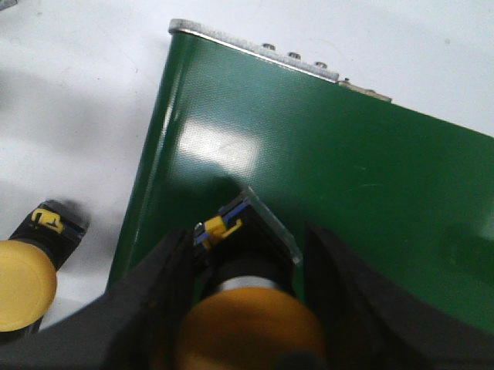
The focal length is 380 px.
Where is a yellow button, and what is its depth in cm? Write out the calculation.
Position in the image: (28, 273)
Edges: (28, 243), (28, 324)
Apparent span = 324 - 243 = 81 px
Actual span: about 3.3 cm
Depth = focal length * actual span / apparent span = 380 * 3.3 / 81 = 15.5 cm
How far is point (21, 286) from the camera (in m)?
0.155
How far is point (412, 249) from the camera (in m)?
0.204
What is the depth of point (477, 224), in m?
0.211
